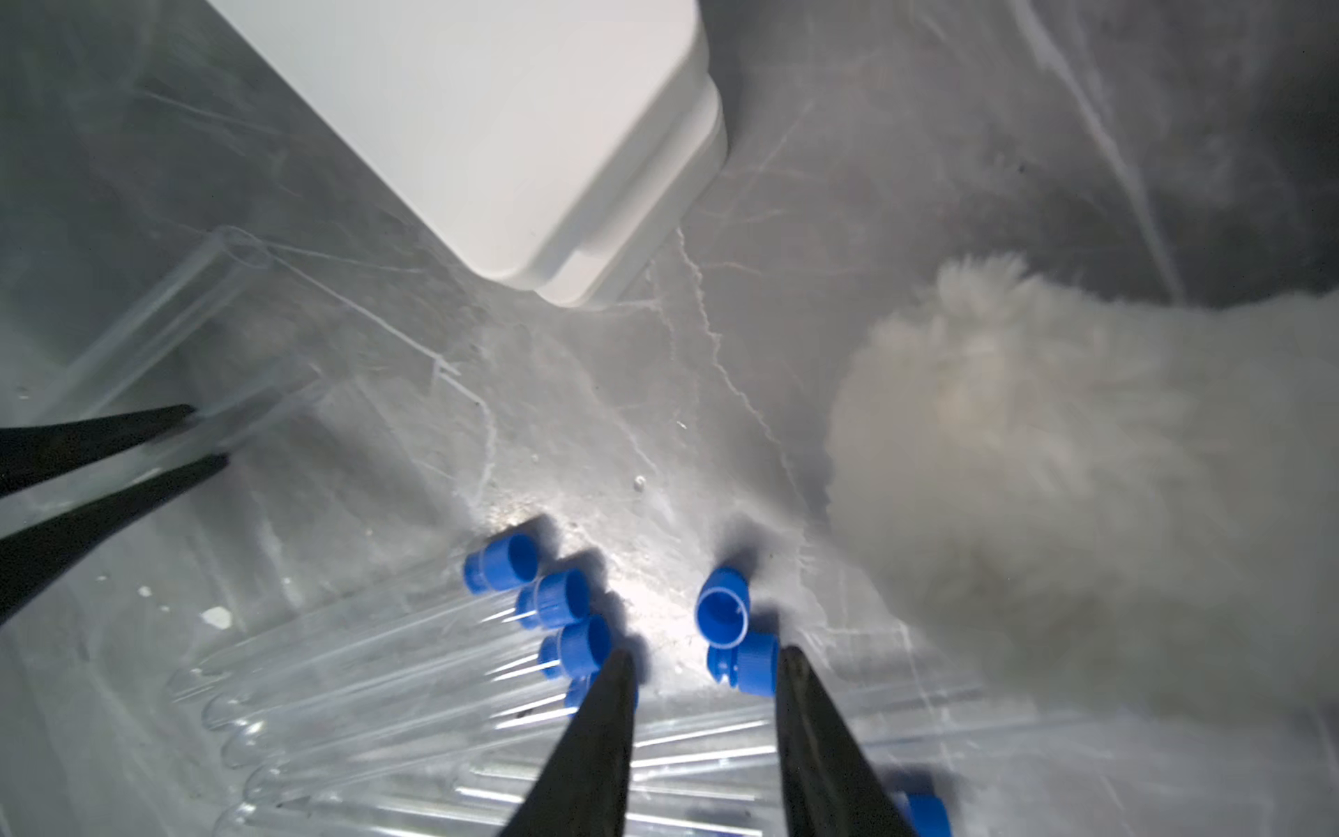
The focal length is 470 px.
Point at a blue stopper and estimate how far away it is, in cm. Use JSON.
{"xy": [722, 600], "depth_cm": 13.6}
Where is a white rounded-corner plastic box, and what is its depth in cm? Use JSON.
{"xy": [532, 117], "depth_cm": 9.0}
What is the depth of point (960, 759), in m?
0.138
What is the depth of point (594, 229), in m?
0.110
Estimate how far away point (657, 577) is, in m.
0.150
